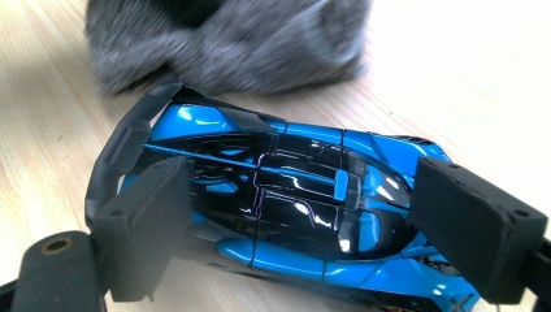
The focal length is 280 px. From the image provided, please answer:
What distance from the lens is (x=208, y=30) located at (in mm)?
145

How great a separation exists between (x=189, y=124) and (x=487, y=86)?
168mm

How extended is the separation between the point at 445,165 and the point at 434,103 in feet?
0.303

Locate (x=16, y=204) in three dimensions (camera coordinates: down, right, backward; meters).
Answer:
(0.022, -0.120, -0.130)

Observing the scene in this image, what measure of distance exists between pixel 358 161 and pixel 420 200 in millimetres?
28

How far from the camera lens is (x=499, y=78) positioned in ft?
0.541

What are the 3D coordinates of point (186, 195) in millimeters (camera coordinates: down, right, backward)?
(11, -26, -82)

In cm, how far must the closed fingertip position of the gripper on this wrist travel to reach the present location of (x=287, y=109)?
5.5

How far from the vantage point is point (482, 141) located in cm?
14.4

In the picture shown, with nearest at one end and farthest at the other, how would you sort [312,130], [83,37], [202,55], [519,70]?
[312,130]
[202,55]
[519,70]
[83,37]

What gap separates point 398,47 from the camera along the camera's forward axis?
179 mm

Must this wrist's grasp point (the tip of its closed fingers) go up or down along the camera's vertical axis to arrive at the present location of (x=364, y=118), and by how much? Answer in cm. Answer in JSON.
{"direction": "up", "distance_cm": 2.9}

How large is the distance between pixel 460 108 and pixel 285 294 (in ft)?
0.442

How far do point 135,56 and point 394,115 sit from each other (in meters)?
0.141

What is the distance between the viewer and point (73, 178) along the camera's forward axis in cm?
13.6

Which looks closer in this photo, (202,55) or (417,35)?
(202,55)

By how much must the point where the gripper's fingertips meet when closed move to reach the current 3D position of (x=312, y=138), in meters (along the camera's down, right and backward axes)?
(-0.015, 0.006, 0.000)

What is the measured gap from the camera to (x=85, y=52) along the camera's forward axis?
181mm

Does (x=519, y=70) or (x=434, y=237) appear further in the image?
(x=519, y=70)

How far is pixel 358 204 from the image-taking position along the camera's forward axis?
0.321 feet

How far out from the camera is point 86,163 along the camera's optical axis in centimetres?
14.1

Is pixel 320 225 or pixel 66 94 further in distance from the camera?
pixel 66 94

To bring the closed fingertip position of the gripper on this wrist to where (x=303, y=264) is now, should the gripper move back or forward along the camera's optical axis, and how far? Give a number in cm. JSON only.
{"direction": "back", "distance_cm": 1.9}

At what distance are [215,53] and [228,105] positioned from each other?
0.046 metres

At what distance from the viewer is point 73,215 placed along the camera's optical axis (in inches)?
5.01

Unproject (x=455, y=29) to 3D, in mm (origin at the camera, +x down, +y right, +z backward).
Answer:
(-85, 121, -187)

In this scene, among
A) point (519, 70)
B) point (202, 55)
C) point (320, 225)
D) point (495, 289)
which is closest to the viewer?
point (495, 289)
